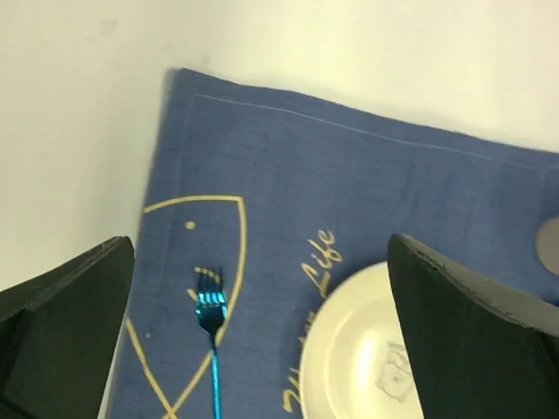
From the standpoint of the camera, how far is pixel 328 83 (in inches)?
17.01

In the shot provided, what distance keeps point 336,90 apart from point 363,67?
3.9 cm

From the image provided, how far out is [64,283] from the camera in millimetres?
100

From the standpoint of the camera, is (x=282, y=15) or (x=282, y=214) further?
(x=282, y=15)

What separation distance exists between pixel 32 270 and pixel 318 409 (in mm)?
259

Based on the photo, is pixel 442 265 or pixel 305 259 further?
pixel 305 259

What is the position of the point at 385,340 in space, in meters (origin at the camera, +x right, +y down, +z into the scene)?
(0.094, 0.116, 0.405)

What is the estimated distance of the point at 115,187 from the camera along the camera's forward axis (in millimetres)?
370

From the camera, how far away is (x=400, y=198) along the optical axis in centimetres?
42.8

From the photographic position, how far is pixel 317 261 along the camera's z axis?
0.40m

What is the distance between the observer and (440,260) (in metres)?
0.12

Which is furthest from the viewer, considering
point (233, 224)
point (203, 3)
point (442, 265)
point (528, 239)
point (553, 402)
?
point (528, 239)

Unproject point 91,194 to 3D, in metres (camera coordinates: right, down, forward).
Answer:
(-0.158, -0.012, 0.365)

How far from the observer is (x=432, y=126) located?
0.45 meters

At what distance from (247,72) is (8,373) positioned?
0.37 metres

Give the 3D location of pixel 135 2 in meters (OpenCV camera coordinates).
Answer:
(-0.134, -0.193, 0.398)

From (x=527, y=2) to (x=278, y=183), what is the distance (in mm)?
371

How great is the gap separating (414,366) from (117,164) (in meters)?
0.31

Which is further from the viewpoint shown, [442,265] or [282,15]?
[282,15]

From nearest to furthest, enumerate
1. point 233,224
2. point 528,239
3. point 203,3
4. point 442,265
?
point 442,265 → point 233,224 → point 203,3 → point 528,239

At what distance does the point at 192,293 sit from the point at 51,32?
0.26m

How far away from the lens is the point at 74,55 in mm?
378

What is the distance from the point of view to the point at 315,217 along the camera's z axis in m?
0.41
